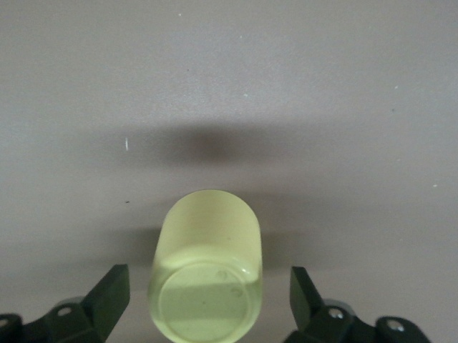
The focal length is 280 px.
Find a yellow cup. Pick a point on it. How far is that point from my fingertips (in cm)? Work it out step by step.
Where the fingertips would meet: at (212, 273), depth ≈ 16.4 cm
Yellow cup: at (205, 289), depth ≈ 12.9 cm
Forward = object depth − fingertip depth = 12.9 − 16.4 = -3.5 cm
Right of the fingertips ≈ -0.1 cm
Down from the fingertips ≈ -0.5 cm
Distance = √(forward² + right² + down²) = √((-3.5)² + (-0.1)² + (-0.5)²) = 3.5 cm
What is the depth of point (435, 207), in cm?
21.6
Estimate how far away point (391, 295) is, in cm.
22.7
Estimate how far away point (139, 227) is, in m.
0.21
